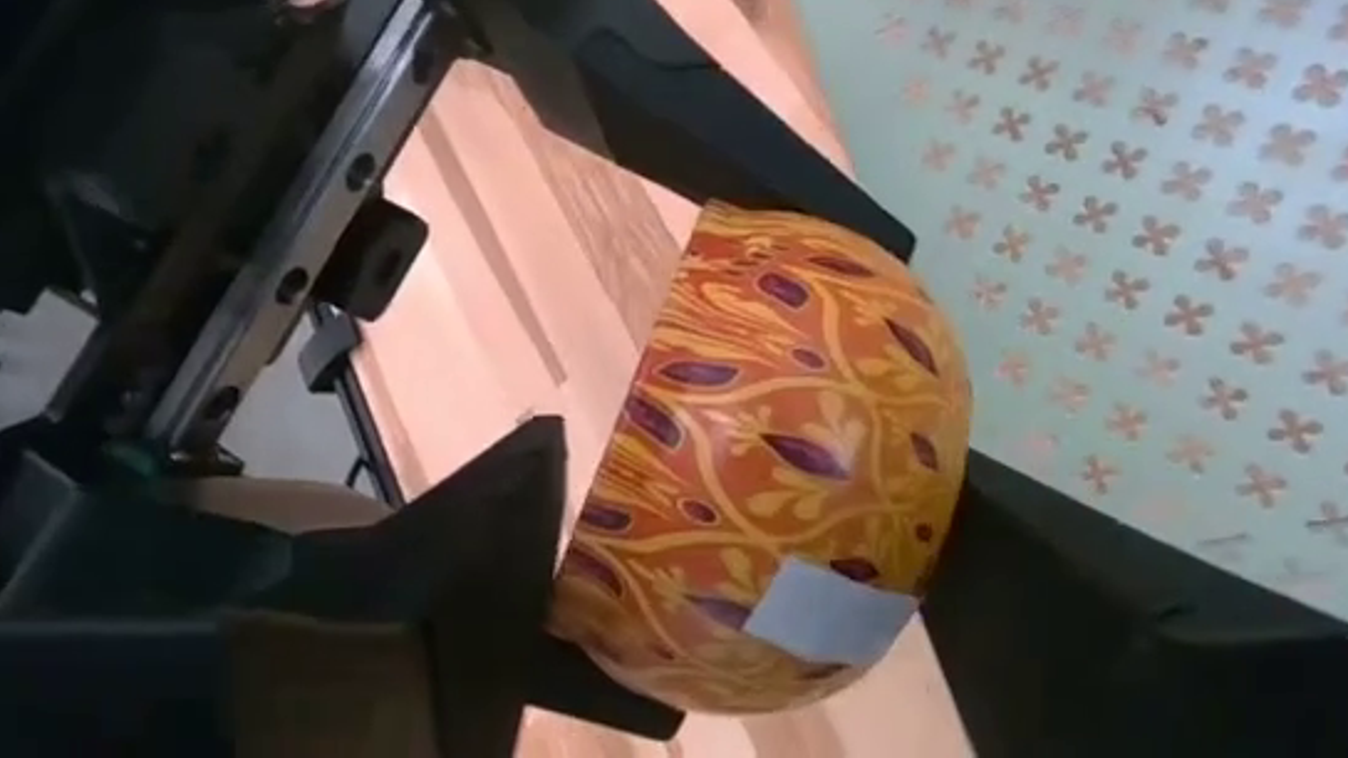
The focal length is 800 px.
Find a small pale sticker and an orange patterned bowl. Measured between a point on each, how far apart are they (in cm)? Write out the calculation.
Small pale sticker: at (826, 618), depth ≈ 7.9 cm
Orange patterned bowl: at (776, 489), depth ≈ 7.6 cm
Gap in the image plane ≈ 1.4 cm
Depth gap = 7.9 − 7.6 = 0.3 cm
Distance = √(gap in the image plane² + depth gap²) = √(1.4² + 0.3²) = 1.4 cm
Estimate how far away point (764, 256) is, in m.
0.089
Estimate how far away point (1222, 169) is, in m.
0.146
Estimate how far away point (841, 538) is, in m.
0.077
